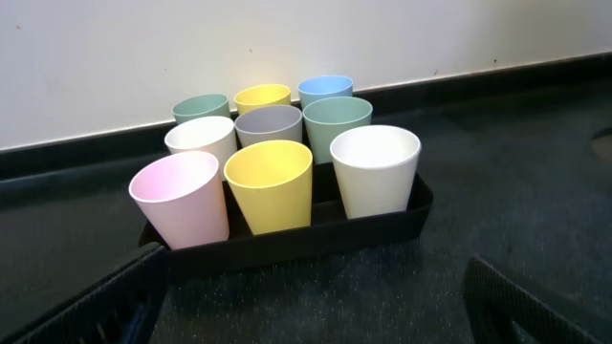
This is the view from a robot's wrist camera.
Prompt: Any idea how wide the pink cup @ x=175, y=186 is, in centimeters?
Response: 6.5

Prompt: How wide do my fingers need to spread to hold the yellow cup @ x=269, y=168, in centimeters?
Response: 6.4

Prompt: Camera distance of the black tray, in centimeters?
Response: 26.8

Prompt: Width across the white cup @ x=375, y=149, please. Use centimeters.
Response: 6.4

Prompt: In this picture, how far from the camera is the pink cup @ x=175, y=186, in centimeters?
Response: 28.4

